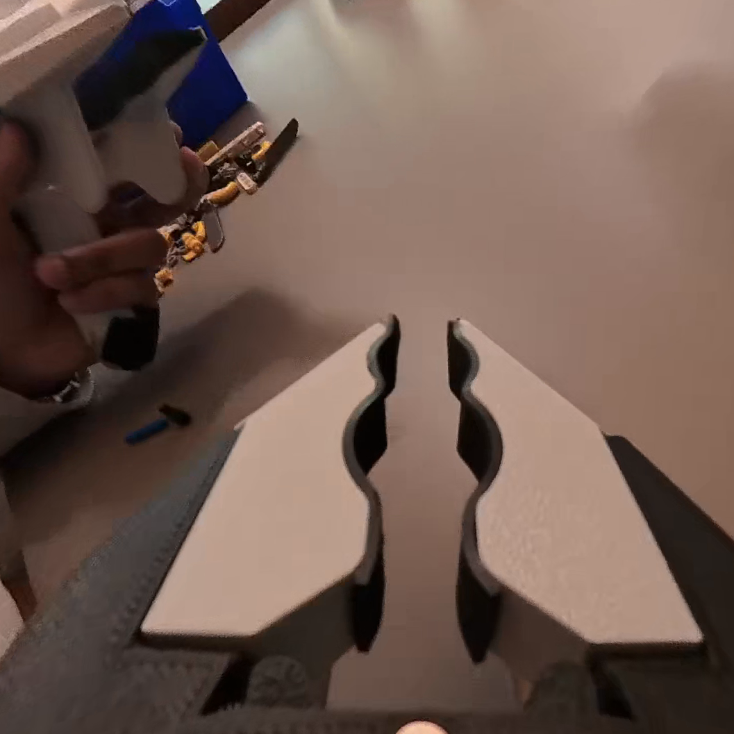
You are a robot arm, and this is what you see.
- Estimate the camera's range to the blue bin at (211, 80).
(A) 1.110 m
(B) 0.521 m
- (B) 0.521 m
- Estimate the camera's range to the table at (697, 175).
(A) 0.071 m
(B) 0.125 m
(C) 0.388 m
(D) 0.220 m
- (D) 0.220 m
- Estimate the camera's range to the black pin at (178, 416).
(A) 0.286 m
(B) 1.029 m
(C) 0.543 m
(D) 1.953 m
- (A) 0.286 m
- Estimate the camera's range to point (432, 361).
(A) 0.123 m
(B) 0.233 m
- (B) 0.233 m
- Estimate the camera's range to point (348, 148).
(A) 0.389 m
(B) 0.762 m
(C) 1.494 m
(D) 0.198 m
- (A) 0.389 m
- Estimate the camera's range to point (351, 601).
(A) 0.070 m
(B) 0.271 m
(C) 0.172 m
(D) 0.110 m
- (A) 0.070 m
